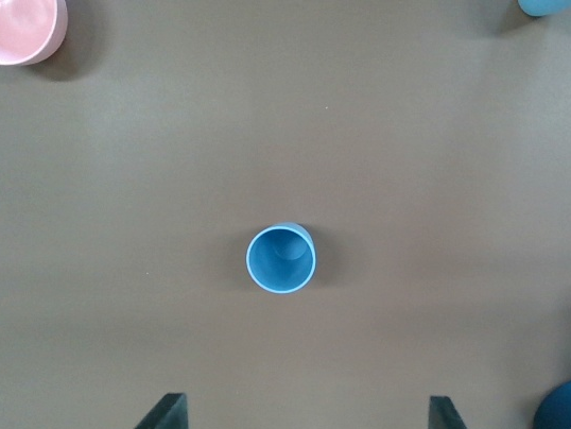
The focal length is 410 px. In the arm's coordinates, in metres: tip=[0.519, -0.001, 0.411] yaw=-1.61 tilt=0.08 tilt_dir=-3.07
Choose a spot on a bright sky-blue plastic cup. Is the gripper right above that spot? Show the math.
Bright sky-blue plastic cup: pixel (280, 254)
Spot straight below the gripper: (325, 242)
Error right in the image ≈ -0.061 m
Error up in the image ≈ -0.015 m
Image right, in the arm's axes = (cos(yaw), sin(yaw)) = (cos(-1.61), sin(-1.61)) = (-0.039, -0.999)
Image up, in the arm's axes = (-sin(yaw), cos(yaw)) = (0.999, -0.039)
Move = error right × image right + error up × image up = -0.061 × (-0.039, -0.999) + (-0.015) × (0.999, -0.039) = (-0.013, 0.062) m
Goal = tip + move = (0.519, -0.001) + (-0.013, 0.062) = (0.506, 0.061) m
Length of the move = √((-0.013)² + 0.062²) = 0.063 m
Lined up (within 0.02 m)? 0.063 ≥ 0.02, so no
